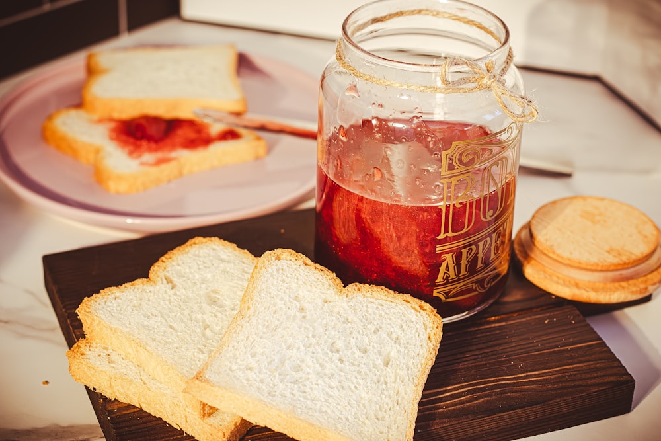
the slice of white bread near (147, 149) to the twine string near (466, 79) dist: 23 cm
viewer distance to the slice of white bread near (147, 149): 63 cm
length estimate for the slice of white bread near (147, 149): 12 cm
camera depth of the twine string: 46 cm
